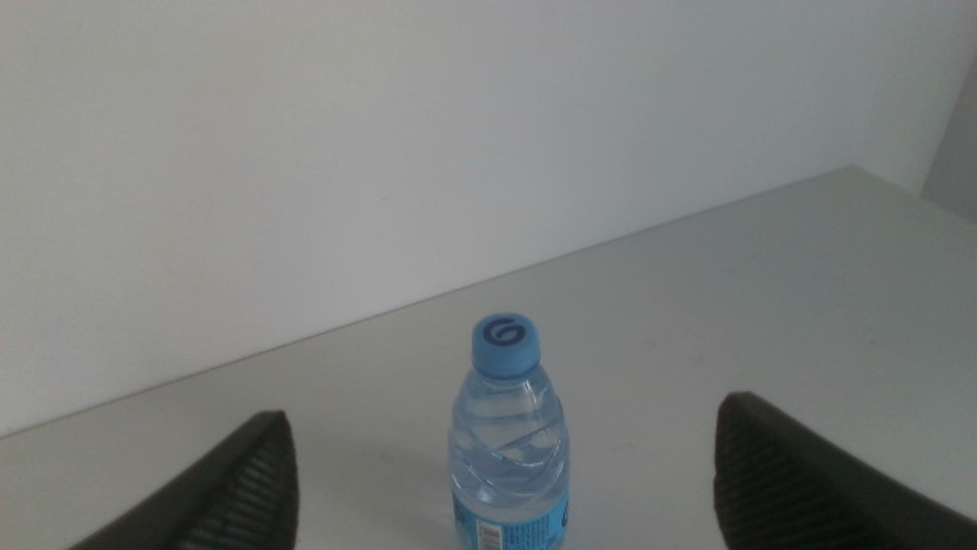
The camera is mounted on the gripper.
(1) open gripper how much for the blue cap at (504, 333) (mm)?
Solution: Best guess: 31 mm.
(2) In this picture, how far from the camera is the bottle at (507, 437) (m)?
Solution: Estimated at 0.328 m.
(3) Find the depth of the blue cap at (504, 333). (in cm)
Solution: About 32.2 cm.
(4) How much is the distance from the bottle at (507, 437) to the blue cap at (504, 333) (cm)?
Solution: Just about 5.0 cm.
